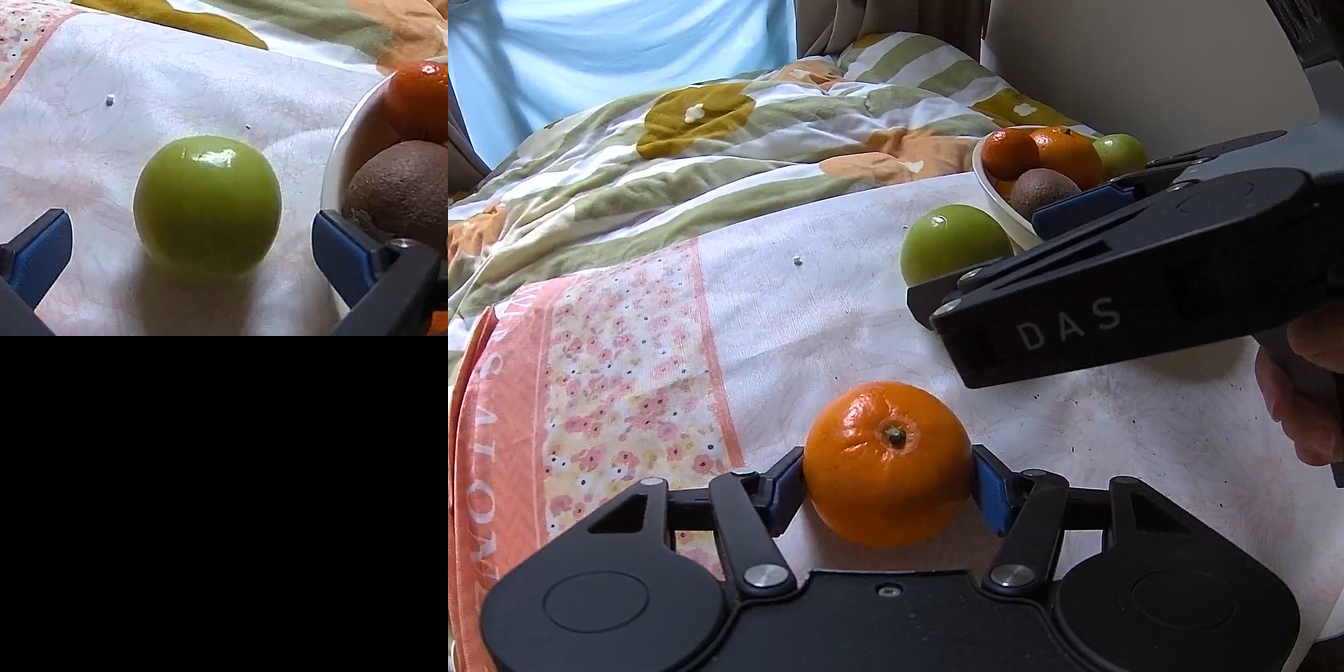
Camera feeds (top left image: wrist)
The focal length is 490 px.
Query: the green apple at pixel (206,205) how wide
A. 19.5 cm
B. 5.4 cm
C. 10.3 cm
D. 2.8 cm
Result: B
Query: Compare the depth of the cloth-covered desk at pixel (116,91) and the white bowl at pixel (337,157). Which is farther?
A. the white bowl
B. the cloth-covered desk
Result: B
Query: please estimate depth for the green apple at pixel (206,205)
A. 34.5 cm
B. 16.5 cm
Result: B
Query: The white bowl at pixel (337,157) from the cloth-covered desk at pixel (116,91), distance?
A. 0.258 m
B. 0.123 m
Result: B
